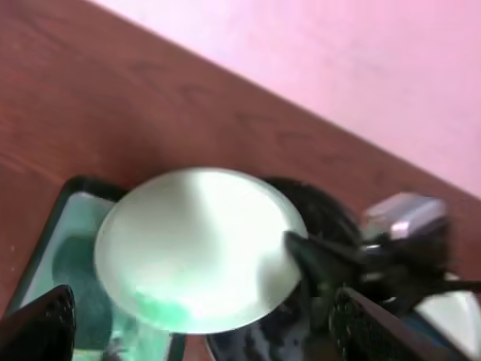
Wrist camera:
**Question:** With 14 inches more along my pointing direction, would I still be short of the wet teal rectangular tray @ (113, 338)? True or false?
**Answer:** False

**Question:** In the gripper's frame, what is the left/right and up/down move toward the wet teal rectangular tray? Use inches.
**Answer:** Left: 4.0 inches, then down: 9.7 inches

